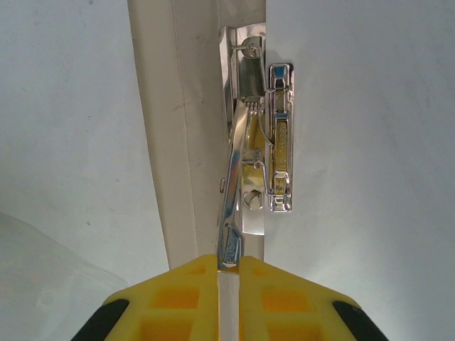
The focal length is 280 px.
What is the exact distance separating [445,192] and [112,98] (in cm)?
16.3

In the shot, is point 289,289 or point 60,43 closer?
point 289,289

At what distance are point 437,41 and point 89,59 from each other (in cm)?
14.7

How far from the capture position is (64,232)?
0.164 m

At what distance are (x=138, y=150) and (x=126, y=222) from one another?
0.044 meters

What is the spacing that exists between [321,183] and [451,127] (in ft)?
0.195

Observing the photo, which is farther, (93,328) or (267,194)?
(267,194)

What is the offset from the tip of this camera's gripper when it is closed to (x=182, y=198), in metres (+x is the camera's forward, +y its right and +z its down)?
(0.053, -0.024, -0.019)

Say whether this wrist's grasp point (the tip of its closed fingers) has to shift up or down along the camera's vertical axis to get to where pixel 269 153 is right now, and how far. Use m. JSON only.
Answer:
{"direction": "up", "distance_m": 0.041}

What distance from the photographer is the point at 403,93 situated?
11.7 cm

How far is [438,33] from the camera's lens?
10.9 centimetres

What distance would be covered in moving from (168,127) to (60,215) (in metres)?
0.086

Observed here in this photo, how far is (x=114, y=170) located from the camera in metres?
0.146

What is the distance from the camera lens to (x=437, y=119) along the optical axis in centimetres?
12.0

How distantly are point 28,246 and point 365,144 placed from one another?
19.9cm

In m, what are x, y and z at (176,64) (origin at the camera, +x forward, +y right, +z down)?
(0.124, -0.022, -0.047)

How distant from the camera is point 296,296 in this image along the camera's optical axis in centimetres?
6.9

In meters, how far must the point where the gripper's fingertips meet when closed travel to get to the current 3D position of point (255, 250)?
0.061

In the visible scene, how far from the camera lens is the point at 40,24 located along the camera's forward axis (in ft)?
0.408

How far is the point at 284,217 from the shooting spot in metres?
0.144

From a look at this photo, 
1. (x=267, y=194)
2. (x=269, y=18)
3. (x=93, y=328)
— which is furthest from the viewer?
(x=267, y=194)

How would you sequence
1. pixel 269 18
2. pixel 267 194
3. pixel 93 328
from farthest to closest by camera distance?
pixel 267 194 > pixel 269 18 > pixel 93 328

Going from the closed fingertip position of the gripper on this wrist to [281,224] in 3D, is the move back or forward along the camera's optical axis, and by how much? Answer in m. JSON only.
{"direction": "forward", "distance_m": 0.052}

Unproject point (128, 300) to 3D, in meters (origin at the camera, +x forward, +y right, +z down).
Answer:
(0.063, -0.022, 0.030)

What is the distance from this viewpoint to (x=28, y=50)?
0.424 ft

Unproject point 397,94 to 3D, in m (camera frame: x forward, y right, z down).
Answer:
(0.118, 0.073, -0.033)
